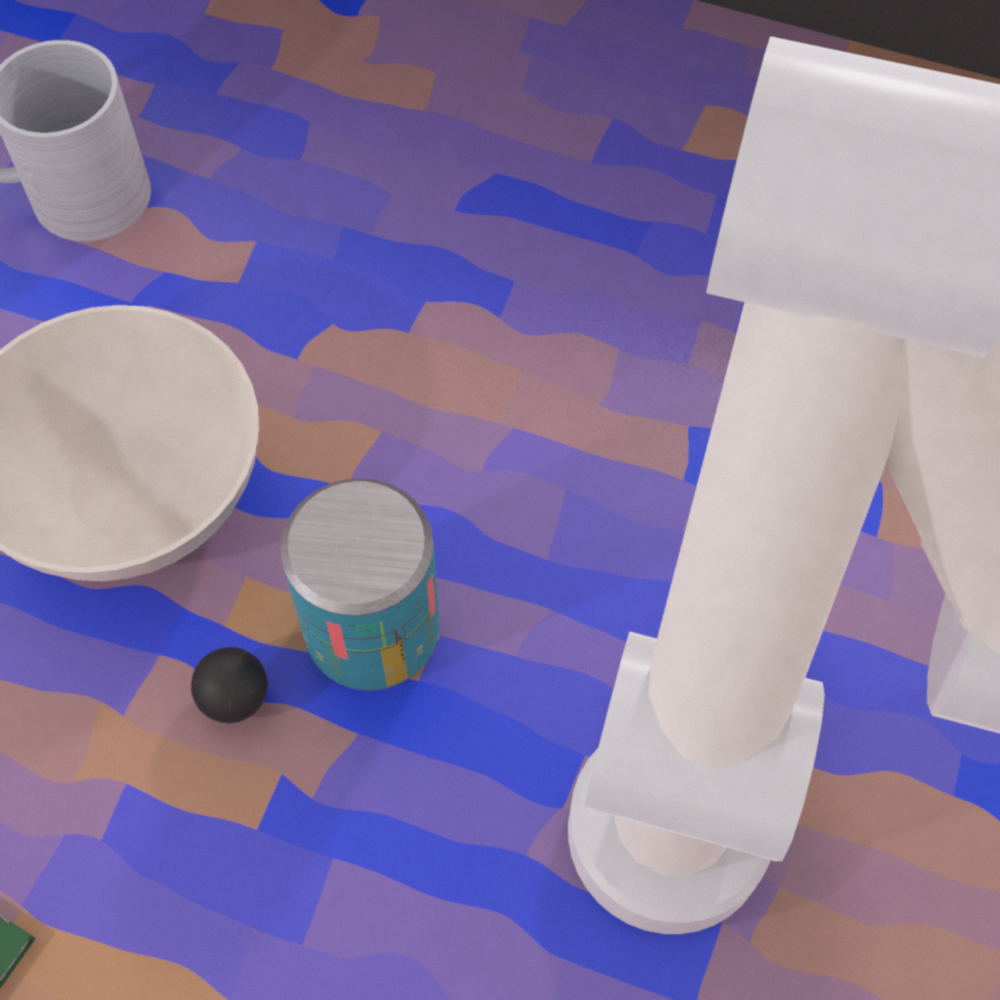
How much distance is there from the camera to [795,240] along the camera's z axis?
40.7 centimetres

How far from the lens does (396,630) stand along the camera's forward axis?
718 millimetres

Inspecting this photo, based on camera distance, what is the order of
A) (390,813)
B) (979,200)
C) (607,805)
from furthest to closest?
(390,813) > (607,805) > (979,200)

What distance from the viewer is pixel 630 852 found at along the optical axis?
2.317ft

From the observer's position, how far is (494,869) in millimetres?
739

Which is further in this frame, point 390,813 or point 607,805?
point 390,813

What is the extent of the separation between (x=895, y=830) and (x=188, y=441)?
447 mm

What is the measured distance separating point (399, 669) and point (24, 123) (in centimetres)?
42.7

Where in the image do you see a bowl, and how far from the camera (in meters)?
(120,441), 0.850 meters

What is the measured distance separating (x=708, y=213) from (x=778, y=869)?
0.422m

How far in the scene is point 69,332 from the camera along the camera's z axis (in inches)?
32.46

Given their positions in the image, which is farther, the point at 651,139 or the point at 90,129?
the point at 651,139

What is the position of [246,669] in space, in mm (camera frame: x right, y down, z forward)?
(-131, 87, 750)

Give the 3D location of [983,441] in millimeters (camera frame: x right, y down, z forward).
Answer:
(156, -19, 469)

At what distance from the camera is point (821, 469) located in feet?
1.544

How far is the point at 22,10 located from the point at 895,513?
686 mm

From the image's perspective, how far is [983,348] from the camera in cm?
42.4

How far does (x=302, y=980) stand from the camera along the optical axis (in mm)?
713

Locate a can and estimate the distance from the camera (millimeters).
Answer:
(363,582), 692 millimeters
